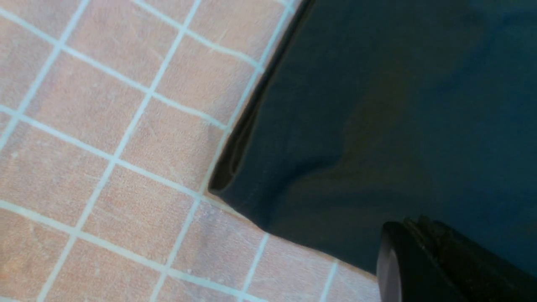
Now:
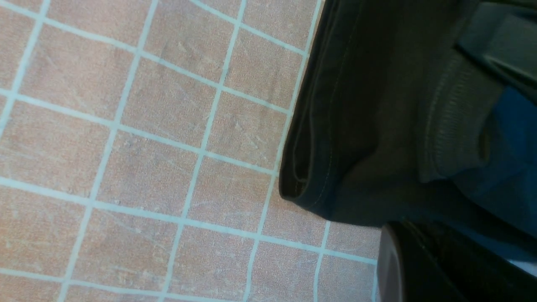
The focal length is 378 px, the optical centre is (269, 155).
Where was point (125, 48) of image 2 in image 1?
[218, 125]
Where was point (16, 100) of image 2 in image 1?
[117, 165]
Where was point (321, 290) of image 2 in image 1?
out of view
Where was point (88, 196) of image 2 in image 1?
[163, 261]
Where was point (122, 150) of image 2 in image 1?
[200, 220]
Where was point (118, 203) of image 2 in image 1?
[189, 271]
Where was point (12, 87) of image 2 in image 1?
[116, 152]
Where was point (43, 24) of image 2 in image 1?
[152, 99]
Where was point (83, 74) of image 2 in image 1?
[178, 146]
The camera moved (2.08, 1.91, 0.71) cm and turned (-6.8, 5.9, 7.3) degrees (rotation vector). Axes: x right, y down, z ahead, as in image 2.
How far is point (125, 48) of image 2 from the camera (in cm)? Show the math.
In image 1: (218, 125)
Lens distortion: small
With the camera's turn undone = (218, 125) rotated by (6.8, -5.9, -7.3) degrees = (170, 88)
Disparity in x = 170 − 125 = 45 px
Pixels from centre = 170 − 269 = -99 px
Depth = (focal length × move right − pixels from centre × move ahead) / disparity = (378 × 2.08 − (-99) × 0.71) / 45 = (786.24 − (-70.29)) / 45 = 856.53 / 45 = 19.0 cm
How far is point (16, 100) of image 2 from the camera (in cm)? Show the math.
In image 1: (117, 165)
Lens distortion: small
With the camera's turn undone = (117, 165) rotated by (6.8, -5.9, -7.3) degrees = (69, 142)
Disparity in x = 69 − 16 = 53 px
Pixels from centre = 69 − 269 = -200 px
Depth = (focal length × move right − pixels from centre × move ahead) / disparity = (378 × 2.08 − (-200) × 0.71) / 53 = (786.24 − (-142)) / 53 = 928.24 / 53 = 17.5 cm
